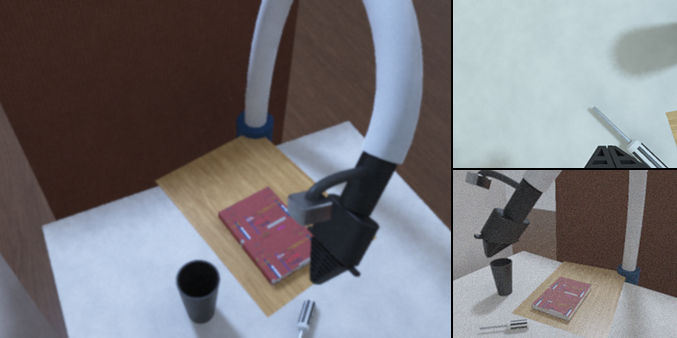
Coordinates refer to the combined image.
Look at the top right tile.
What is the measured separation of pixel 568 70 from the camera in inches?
14.75

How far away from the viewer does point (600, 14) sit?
37.2cm

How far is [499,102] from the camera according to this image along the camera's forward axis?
0.401m

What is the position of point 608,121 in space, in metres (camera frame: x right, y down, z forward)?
(0.060, 0.053, 0.335)

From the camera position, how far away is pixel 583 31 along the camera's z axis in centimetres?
37.6

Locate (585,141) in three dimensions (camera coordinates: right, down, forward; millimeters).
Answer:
(31, 87, 353)

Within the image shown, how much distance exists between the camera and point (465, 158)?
15.96 inches

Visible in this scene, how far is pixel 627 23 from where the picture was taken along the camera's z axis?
1.179ft

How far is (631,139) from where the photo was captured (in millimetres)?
337

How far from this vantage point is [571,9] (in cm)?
38.6

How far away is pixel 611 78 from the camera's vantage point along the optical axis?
13.98 inches

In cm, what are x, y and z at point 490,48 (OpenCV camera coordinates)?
(-13.9, -6.7, 42.0)
